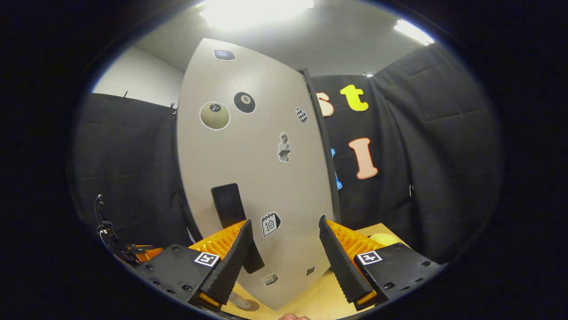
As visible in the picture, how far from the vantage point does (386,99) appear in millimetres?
810

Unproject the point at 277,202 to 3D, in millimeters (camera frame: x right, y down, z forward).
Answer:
(-12, 75, 230)

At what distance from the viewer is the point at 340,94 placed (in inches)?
36.73

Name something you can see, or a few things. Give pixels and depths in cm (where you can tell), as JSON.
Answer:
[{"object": "cabinet door", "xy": [252, 177], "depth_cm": 19.9}, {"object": "dark handle", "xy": [230, 208]}]

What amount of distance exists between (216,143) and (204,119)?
39 millimetres

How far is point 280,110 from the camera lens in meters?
0.28

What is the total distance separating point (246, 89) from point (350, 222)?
1.08 meters

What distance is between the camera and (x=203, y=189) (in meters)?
0.14

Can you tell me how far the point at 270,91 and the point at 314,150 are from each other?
0.653 ft

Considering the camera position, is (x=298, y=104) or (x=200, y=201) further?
(x=298, y=104)

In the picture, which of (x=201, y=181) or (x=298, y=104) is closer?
(x=201, y=181)

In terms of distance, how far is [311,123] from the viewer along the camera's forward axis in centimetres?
37.8

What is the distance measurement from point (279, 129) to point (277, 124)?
0.01 m

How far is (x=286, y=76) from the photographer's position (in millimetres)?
324

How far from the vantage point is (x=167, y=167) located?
2.340ft

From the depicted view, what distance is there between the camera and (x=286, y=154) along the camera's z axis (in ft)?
0.87

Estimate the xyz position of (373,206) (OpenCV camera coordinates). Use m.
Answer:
(0.666, 0.361, 0.877)
